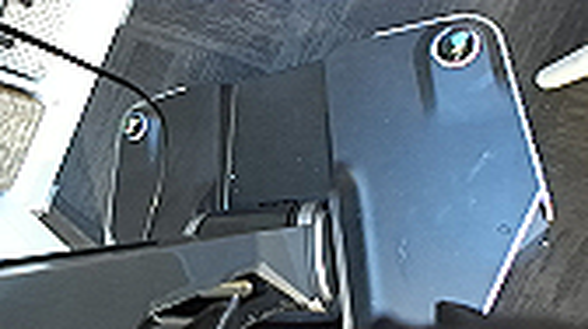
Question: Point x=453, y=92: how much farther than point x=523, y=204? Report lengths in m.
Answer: Approximately 0.054 metres.

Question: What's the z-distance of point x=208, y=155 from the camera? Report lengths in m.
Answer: Its depth is about 0.517 metres.

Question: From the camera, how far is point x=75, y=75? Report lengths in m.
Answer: I'd say 0.889 metres.

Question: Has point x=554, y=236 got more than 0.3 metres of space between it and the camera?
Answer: Yes.

